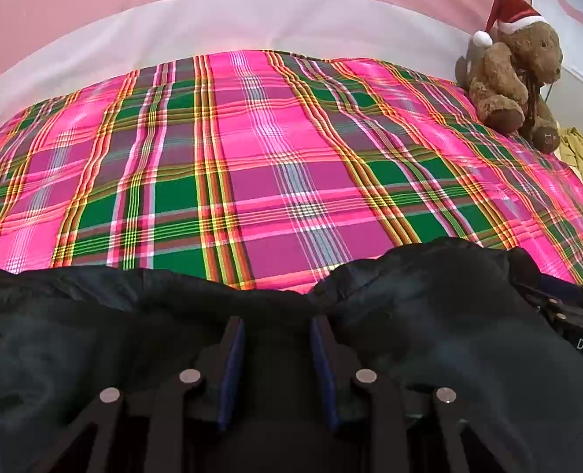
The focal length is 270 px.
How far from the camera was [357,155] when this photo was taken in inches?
10.87

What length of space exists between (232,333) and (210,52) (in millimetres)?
570

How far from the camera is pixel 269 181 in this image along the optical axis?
23.2 cm

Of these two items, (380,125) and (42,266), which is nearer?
(42,266)

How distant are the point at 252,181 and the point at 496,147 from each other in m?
0.47

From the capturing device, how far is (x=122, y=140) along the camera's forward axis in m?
0.27

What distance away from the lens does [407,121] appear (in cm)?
36.2

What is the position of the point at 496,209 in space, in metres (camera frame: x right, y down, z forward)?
(0.238, -0.036, 0.247)

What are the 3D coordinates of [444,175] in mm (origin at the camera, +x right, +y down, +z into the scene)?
(178, -73, 274)

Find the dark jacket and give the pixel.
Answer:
[434, 326]

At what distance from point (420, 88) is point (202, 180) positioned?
51.4 centimetres

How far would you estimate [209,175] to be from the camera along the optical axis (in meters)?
0.23

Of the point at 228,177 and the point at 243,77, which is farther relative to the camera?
the point at 243,77

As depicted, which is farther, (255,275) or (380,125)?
(380,125)

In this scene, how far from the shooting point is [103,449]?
0.04 m

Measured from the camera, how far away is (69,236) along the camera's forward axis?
0.17 m

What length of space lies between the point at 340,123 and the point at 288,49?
0.32 m

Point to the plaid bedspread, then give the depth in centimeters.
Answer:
(279, 172), 24.0 centimeters

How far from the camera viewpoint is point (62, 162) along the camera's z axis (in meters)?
0.23
